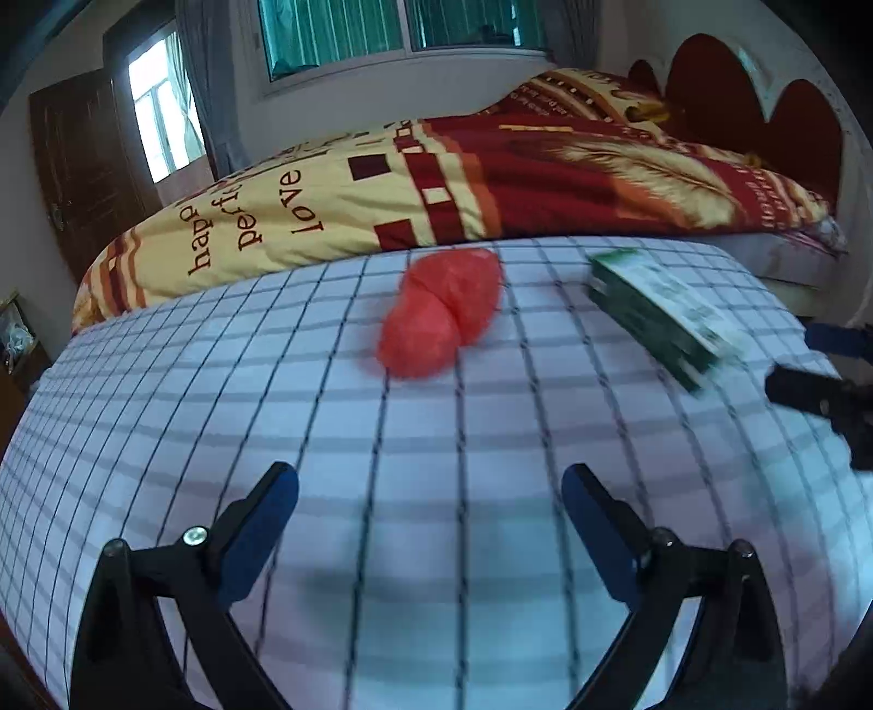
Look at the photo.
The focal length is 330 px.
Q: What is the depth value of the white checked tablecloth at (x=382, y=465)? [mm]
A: 169 millimeters
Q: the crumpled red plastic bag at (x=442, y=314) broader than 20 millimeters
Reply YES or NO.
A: YES
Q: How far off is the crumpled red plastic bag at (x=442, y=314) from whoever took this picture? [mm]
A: 191 millimeters
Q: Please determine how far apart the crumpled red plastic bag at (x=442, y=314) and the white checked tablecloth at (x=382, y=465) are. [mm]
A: 91 millimeters
